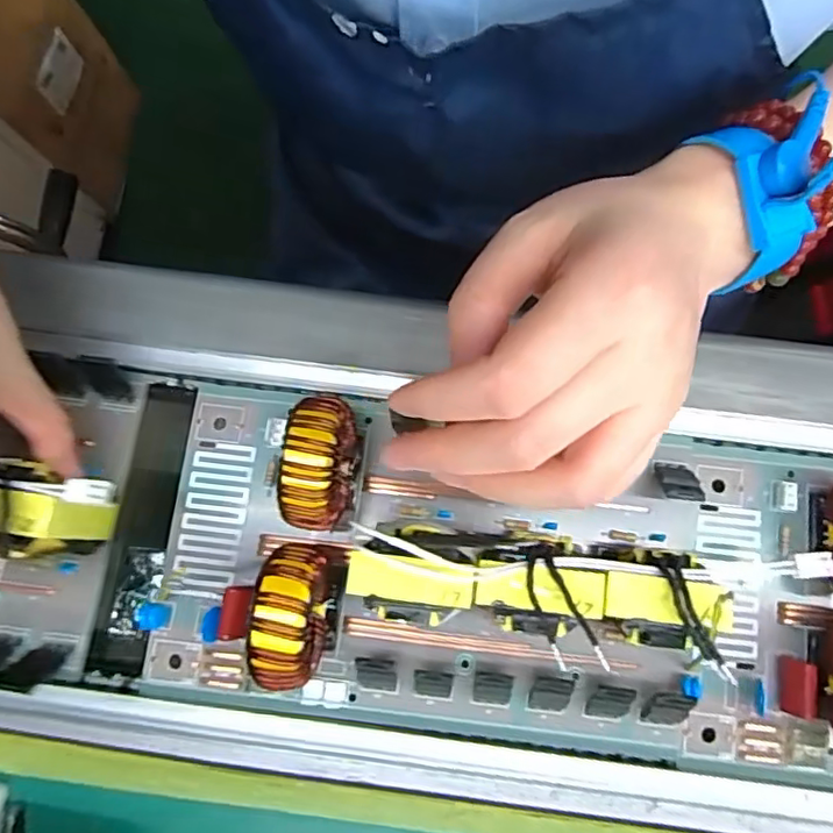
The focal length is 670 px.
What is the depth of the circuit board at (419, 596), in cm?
26.5
